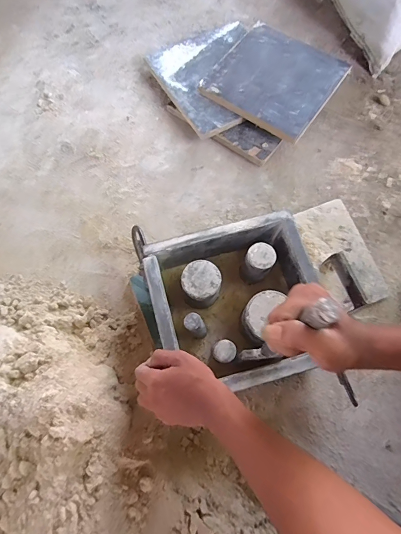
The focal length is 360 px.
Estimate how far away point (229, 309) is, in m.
0.518
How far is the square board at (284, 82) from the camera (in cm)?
75.7
